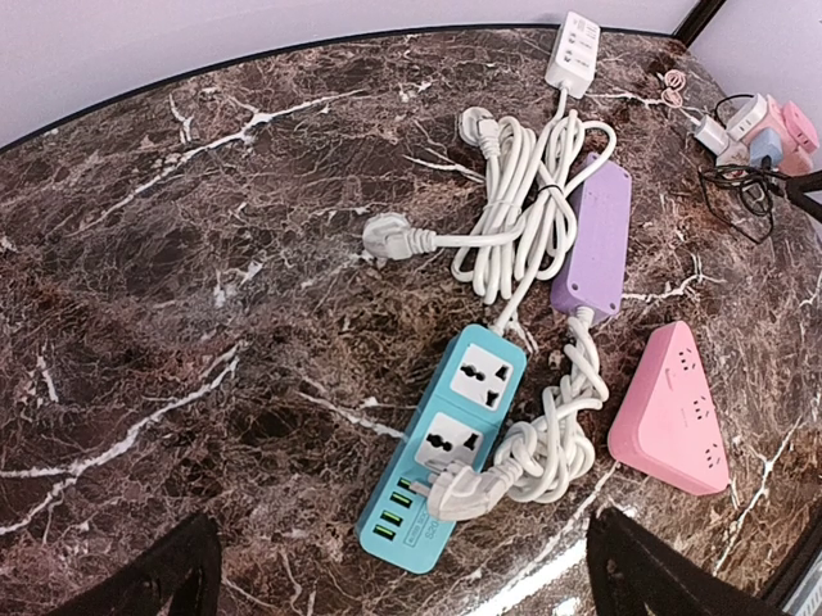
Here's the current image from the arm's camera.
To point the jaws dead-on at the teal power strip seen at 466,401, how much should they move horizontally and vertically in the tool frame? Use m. Move the gripper 0.038 m right and 0.072 m down.
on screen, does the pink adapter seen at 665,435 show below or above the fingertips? In the image, the pink adapter seen at 665,435 is above the fingertips.
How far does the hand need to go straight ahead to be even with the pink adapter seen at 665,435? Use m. Approximately 0.146 m.
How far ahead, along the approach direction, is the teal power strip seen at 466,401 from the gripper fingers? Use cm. 15.8 cm ahead.
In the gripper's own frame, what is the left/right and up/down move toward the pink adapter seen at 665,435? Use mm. In the gripper's own frame, pointing the fingers straight at the pink adapter seen at 665,435 calls for a shift of 187 mm right and 104 mm down.
